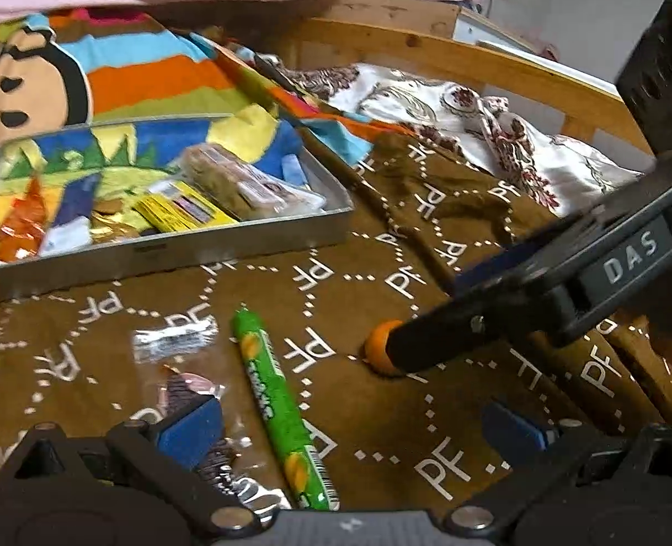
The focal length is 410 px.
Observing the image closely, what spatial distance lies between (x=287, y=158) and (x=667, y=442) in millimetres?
415

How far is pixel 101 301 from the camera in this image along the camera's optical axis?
24.6 centimetres

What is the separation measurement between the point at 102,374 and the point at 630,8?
3.022 metres

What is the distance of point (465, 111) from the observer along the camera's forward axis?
0.511m

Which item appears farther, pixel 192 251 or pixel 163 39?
pixel 163 39

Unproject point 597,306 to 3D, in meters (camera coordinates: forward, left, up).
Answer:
(0.093, -0.070, -0.008)

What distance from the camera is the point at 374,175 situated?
43.7 cm

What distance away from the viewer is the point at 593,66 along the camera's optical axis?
202.2 centimetres

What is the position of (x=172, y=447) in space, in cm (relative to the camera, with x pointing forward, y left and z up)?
(9.8, 4.5, -4.7)

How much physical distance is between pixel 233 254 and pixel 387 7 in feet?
2.019

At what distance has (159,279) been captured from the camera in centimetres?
27.6

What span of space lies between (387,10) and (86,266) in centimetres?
68.0

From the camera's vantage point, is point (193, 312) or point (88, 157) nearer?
point (193, 312)

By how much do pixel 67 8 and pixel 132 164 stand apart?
0.427 metres

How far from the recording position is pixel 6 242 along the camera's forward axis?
0.241 metres

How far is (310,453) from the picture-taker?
0.563ft

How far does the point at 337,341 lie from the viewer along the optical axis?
24.8cm

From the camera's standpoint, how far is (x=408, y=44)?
609 millimetres

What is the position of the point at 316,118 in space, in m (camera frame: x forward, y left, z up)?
(0.499, 0.025, 0.199)

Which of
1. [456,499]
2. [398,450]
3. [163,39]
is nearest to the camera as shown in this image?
[456,499]

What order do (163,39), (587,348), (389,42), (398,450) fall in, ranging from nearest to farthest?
(398,450)
(587,348)
(163,39)
(389,42)

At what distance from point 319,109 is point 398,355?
49.9cm

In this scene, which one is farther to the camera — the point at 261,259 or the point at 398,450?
the point at 261,259
